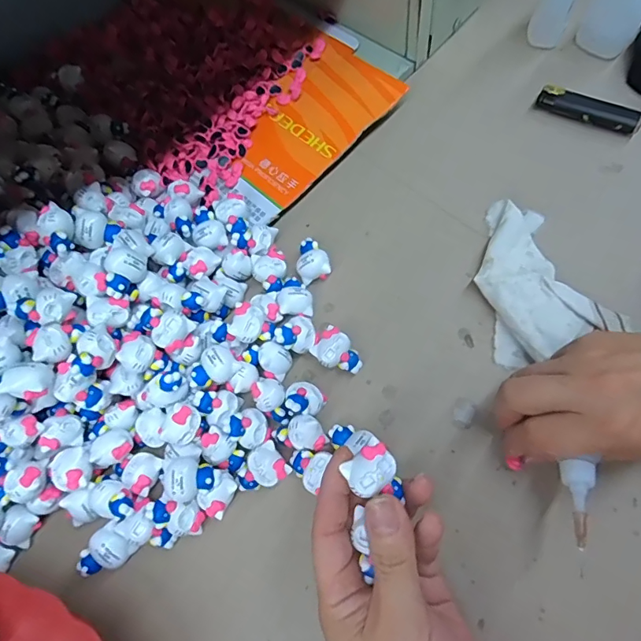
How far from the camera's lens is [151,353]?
29.5 cm

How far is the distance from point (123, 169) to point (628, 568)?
1.475 ft

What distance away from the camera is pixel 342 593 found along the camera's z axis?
0.22 m

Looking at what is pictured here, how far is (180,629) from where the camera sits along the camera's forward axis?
0.28m

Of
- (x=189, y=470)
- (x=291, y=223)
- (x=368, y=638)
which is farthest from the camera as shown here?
(x=291, y=223)

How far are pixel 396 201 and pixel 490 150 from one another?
14.2 cm

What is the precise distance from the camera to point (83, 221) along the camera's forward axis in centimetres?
31.3

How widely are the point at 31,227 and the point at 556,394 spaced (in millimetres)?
336

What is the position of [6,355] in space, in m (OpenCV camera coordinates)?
(-0.185, 0.021, 0.274)

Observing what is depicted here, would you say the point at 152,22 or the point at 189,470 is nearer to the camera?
the point at 189,470

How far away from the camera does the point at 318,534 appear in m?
0.23

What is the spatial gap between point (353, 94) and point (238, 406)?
27.8cm

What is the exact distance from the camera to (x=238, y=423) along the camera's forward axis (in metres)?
0.30

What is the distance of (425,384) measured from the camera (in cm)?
32.0

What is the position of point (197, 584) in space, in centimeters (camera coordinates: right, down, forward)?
(-8.0, 17.1, 30.1)

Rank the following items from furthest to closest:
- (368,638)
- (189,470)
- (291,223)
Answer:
1. (291,223)
2. (189,470)
3. (368,638)

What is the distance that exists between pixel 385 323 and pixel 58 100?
0.35 metres

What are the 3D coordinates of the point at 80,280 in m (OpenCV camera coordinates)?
(-0.152, -0.025, 0.295)

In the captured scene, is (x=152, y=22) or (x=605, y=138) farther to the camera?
(x=152, y=22)

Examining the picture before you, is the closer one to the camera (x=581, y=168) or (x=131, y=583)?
(x=131, y=583)

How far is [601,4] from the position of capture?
1.233 ft

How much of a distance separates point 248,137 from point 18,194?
7.00 inches

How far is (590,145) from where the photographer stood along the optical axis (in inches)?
16.29
